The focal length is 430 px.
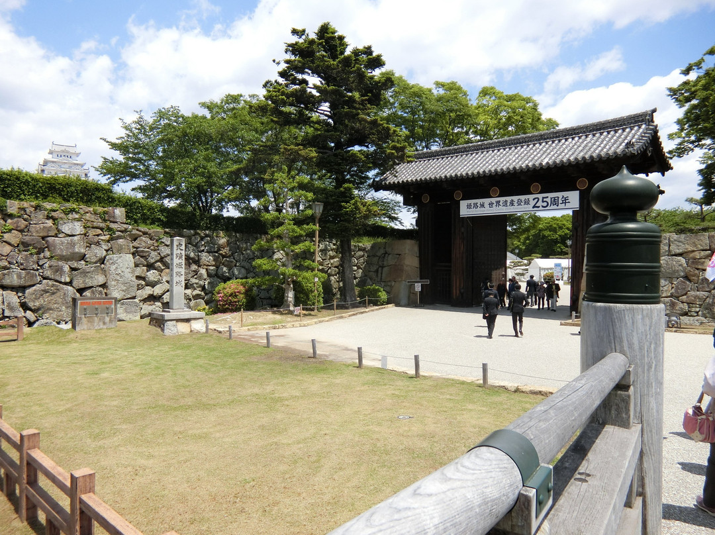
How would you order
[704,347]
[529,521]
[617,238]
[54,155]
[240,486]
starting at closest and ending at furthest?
1. [529,521]
2. [617,238]
3. [240,486]
4. [704,347]
5. [54,155]

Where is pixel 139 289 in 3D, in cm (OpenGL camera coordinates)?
(-797, -79, -1588)

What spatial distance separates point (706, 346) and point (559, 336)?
3.38 m

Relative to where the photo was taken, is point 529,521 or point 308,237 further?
point 308,237

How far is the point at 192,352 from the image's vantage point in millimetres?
10414

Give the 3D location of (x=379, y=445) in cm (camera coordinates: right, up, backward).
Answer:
(25, -203, -496)

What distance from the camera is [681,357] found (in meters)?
9.72

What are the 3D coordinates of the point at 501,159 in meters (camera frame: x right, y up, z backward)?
(5.83, 4.35, -17.59)

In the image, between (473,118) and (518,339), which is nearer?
(518,339)

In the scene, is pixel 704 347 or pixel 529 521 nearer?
pixel 529 521

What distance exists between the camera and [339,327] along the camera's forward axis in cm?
1446

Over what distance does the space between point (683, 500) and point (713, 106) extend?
58.4 feet

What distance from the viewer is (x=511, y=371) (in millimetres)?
8562

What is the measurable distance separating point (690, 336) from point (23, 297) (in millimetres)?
19454

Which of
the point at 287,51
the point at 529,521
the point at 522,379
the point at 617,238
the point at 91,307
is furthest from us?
the point at 287,51

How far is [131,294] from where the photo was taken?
15.2 meters

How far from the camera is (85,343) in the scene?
11.5m

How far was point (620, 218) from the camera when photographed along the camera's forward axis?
7.16 ft

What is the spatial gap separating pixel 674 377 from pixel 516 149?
12129mm

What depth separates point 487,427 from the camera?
5422mm

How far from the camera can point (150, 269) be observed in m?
16.2

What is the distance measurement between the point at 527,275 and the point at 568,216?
18260 mm

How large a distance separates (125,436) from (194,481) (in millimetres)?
1674
